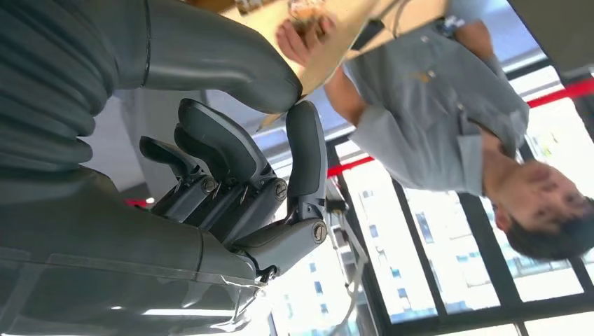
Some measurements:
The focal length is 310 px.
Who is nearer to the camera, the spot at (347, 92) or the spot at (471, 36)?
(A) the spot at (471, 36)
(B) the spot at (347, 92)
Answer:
(B)
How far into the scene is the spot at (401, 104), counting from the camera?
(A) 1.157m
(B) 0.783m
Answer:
(B)
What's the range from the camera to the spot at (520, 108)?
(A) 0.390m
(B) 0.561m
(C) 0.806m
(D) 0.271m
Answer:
(C)
